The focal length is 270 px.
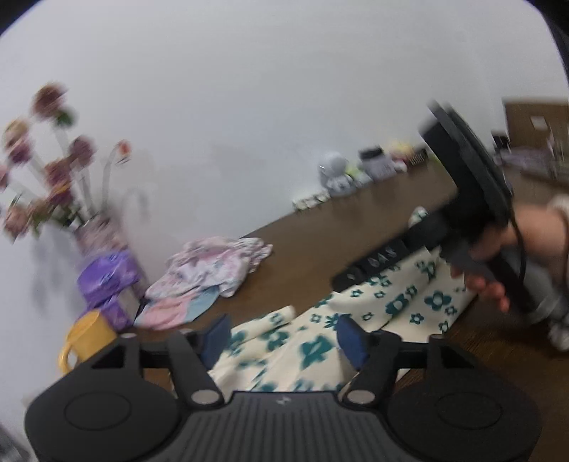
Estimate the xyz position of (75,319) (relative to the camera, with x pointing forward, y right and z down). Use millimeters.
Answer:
(637, -668, 197)

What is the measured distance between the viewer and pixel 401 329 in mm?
221

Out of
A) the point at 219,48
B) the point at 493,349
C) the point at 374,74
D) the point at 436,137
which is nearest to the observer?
the point at 436,137

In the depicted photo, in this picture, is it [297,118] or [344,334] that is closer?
[344,334]

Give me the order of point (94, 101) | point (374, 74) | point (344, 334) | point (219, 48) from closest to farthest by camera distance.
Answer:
point (344, 334), point (94, 101), point (219, 48), point (374, 74)

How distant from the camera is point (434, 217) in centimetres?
15.3

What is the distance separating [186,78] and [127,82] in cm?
17.6

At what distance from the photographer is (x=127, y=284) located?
1.574 ft

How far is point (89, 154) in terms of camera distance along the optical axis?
433 millimetres

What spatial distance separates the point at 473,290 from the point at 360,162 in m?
0.738

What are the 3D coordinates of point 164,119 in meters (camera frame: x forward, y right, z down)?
(0.600, -0.327, -0.381)

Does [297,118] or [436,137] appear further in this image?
[297,118]

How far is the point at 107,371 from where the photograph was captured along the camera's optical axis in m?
0.058

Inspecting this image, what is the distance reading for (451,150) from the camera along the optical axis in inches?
5.31

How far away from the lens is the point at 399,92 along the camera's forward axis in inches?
31.41

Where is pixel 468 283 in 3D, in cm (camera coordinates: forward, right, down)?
(17.6, 14.9, 2.0)

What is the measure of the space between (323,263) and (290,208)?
399mm

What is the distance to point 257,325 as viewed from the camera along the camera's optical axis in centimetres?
24.4

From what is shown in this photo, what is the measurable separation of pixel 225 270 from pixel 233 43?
68.0cm

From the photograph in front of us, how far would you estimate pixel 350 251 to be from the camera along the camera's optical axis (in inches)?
16.92

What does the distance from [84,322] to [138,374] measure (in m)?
0.495

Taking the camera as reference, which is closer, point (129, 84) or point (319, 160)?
point (129, 84)

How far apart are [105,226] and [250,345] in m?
0.525
